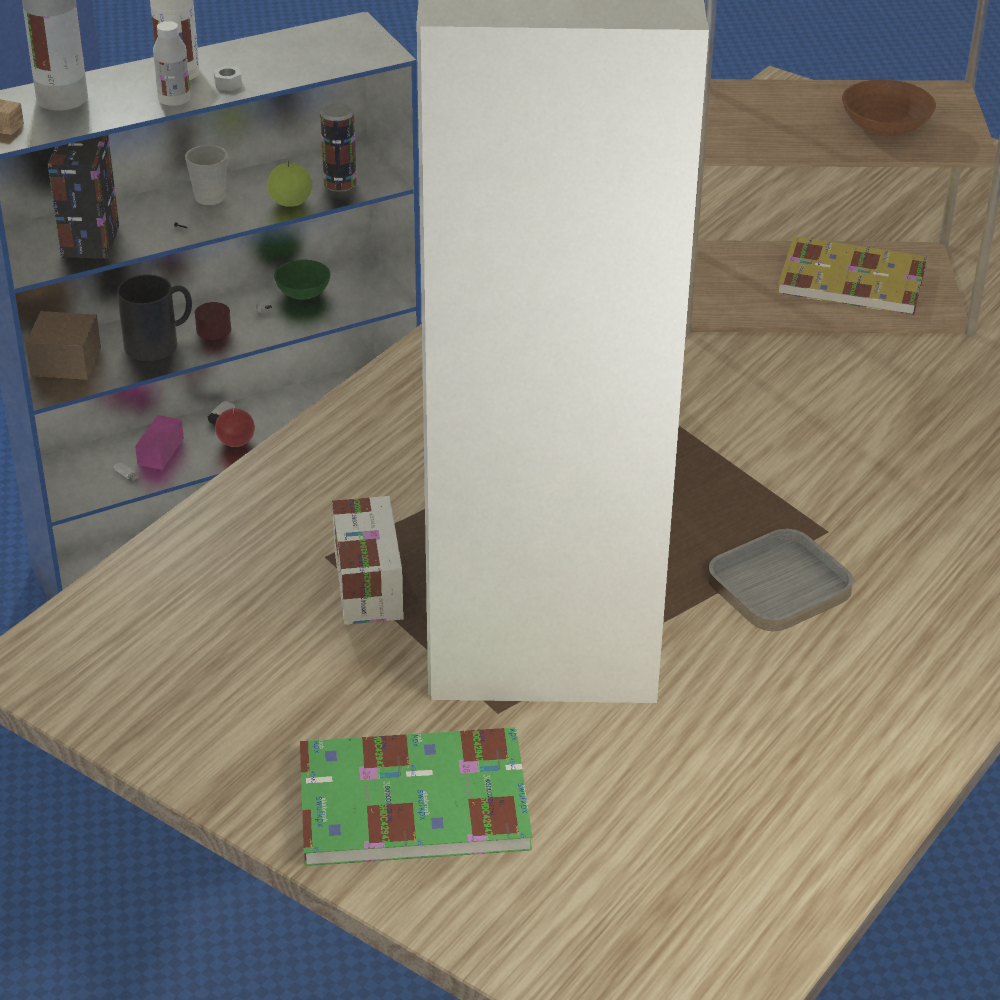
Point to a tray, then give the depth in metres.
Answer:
[780,579], 2.326 metres

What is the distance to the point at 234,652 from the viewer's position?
87.86 inches

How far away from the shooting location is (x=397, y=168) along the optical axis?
3.433 m

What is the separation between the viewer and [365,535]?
2.269m

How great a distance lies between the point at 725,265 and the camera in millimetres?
2813

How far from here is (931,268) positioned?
9.225 feet

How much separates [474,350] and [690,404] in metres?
0.724

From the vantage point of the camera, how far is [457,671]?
2.153m

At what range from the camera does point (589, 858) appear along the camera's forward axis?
79.29 inches

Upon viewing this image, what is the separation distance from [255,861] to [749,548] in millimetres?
678

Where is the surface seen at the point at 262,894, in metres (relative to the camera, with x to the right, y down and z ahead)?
(-0.352, 0.584, 3.141)

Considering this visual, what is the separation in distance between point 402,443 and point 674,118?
33.12 inches

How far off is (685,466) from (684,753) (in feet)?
1.534

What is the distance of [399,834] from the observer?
2011 mm

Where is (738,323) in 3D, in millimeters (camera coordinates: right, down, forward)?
(304, -225, 2707)

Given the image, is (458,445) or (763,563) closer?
(458,445)

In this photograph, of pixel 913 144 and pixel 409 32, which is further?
pixel 409 32
